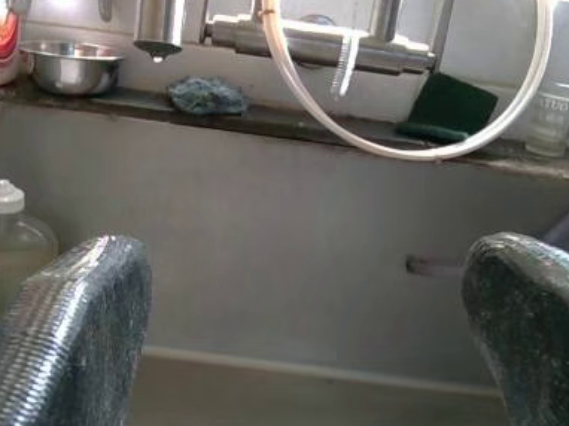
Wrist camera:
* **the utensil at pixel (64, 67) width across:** 70 millimetres
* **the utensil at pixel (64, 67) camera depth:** 471 millimetres
